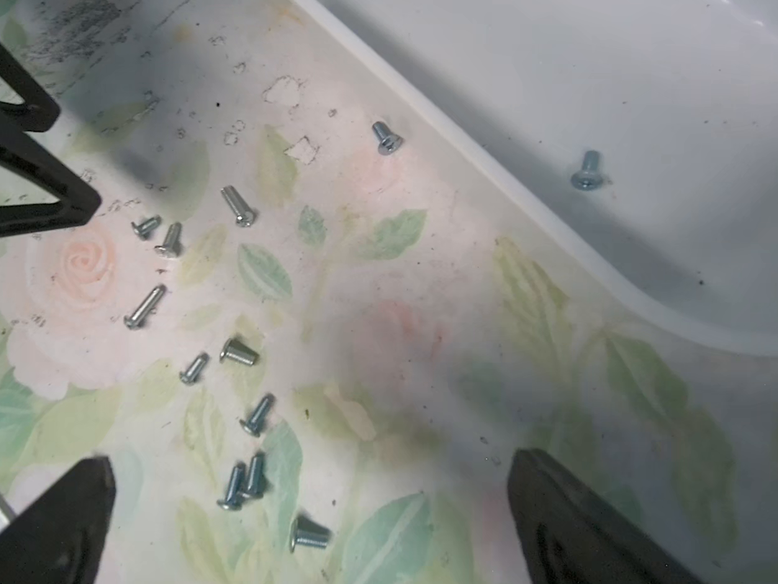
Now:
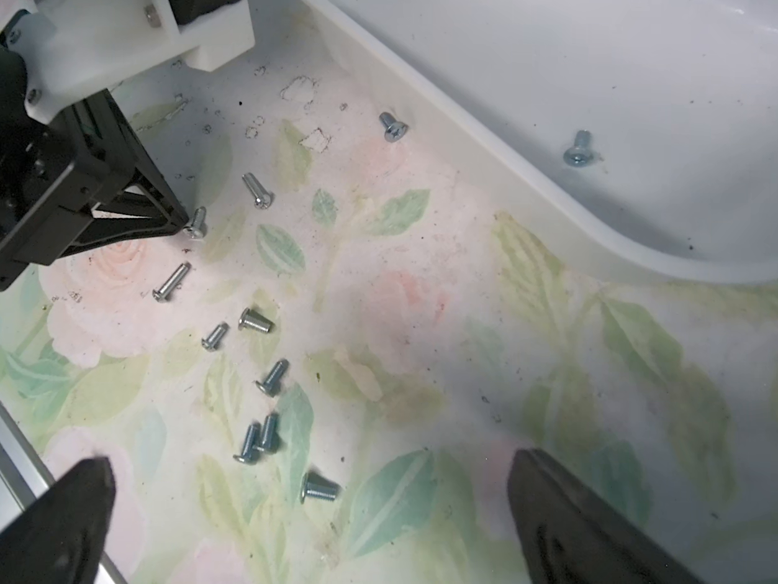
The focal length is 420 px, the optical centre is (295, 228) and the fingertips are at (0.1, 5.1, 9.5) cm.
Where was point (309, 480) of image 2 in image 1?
[299, 527]
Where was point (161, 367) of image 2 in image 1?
[135, 401]
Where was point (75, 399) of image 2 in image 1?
[41, 435]
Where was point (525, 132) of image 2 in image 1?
[530, 149]
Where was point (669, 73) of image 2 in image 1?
[683, 88]
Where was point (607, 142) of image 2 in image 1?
[617, 163]
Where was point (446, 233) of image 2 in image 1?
[443, 259]
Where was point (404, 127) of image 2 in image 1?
[399, 140]
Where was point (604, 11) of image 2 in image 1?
[615, 15]
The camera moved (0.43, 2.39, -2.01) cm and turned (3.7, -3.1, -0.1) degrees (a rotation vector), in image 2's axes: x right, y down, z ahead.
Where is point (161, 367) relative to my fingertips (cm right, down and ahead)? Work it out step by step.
In image 1: (135, 401)
Lens distortion: small
Without the rotation = (135, 401) rotated by (-3.7, 3.1, 0.1) degrees = (156, 430)
Shift in y = 430 − 367 = 63 px
Pixels from centre = 430 − 228 = 202 px
Depth = (focal length × move down − pixels from centre × move ahead) / shift = (420 × 2.39 − 202 × (-2.01)) / 63 = (1003.8 − (-406.02)) / 63 = 1409.82 / 63 = 22.4 cm
Right of the camera ≈ -7.2 cm
Down from the camera ≈ 6.9 cm
Offset = (right, down, depth) − fingertips = (-7.2, 6.9, 22.4) − (0.1, 5.1, 9.5) = (-7.3, 1.8, 12.9) cm
Would the fingertips close on that exact spot? no
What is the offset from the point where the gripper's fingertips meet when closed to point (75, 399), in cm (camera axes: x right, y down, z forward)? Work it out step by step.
In image 1: (41, 435)
Lens distortion: small
Without the rotation = (41, 435) rotated by (-3.7, 3.1, 0.1) degrees = (63, 462)
Shift in y = 462 − 399 = 63 px
Pixels from centre = 462 − 228 = 234 px
Depth = (focal length × move down − pixels from centre × move ahead) / shift = (420 × 2.39 − 234 × (-2.01)) / 63 = (1003.8 − (-470.34)) / 63 = 1474.14 / 63 = 23.4 cm
Right of the camera ≈ -12.4 cm
Down from the camera ≈ 8.8 cm
Offset = (right, down, depth) − fingertips = (-12.4, 8.8, 23.4) − (0.1, 5.1, 9.5) = (-12.5, 3.7, 13.9) cm
Would the fingertips close on that exact spot? no
